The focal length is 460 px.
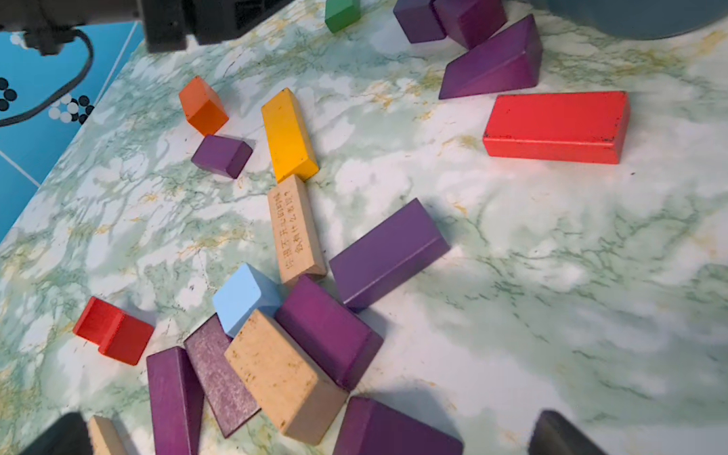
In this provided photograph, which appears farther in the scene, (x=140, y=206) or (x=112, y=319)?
(x=140, y=206)

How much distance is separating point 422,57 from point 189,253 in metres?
0.220

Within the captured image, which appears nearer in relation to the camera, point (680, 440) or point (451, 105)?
point (680, 440)

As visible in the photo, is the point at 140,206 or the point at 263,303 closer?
the point at 263,303

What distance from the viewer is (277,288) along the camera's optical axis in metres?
0.279

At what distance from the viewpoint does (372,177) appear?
29.0 centimetres

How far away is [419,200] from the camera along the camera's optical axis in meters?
0.266

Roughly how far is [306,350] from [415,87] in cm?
17.6

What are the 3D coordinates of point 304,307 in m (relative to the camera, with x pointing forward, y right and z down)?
(0.250, -0.033, 0.040)

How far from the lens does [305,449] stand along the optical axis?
0.228 m

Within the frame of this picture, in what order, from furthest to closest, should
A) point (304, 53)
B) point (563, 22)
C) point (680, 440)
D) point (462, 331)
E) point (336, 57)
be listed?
point (304, 53) → point (336, 57) → point (563, 22) → point (462, 331) → point (680, 440)

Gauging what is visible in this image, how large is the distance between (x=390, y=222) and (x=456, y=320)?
0.057 meters

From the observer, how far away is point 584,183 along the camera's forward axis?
22.8 centimetres

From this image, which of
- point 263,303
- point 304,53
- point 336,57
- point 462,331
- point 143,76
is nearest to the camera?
point 462,331

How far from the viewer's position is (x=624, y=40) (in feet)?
0.830

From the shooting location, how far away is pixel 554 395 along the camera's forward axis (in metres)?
0.195

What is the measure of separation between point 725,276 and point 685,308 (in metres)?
0.017

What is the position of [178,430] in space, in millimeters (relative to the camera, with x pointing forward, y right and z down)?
(254, -105, 106)

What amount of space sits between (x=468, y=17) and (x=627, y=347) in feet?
0.618

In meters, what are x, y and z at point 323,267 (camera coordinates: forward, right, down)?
(0.270, -0.025, 0.021)

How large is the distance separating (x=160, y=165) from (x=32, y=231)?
235 millimetres

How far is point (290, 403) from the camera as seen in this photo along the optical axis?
20.9 cm

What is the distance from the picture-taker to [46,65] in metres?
0.609
